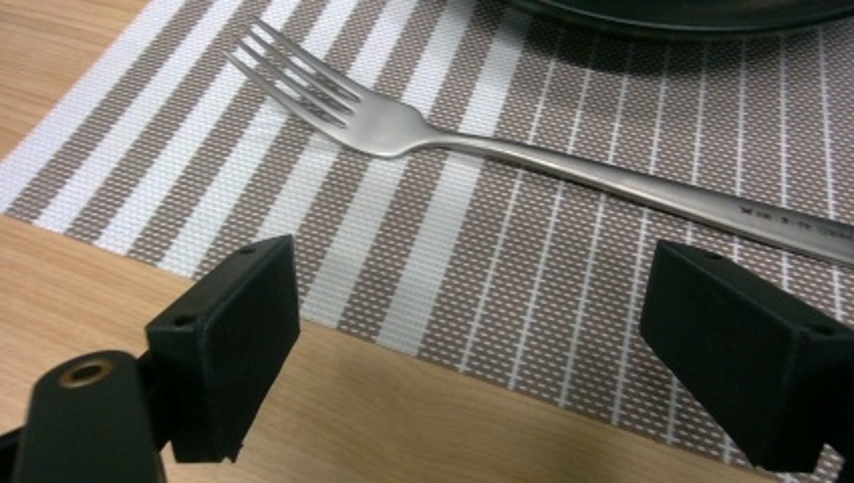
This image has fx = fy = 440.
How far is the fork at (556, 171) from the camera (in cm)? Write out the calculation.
Real size ≈ 18.8 cm
Opposite edges: (227, 57), (766, 244)
Size in pixels = √((766 − 227)² + (244 − 57)²) = 571 px
Depth = focal length × real size / size in pixels = 440 × 18.8 / 571 = 14.5 cm
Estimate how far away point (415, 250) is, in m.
0.126
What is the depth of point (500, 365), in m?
0.111
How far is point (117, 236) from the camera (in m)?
0.131
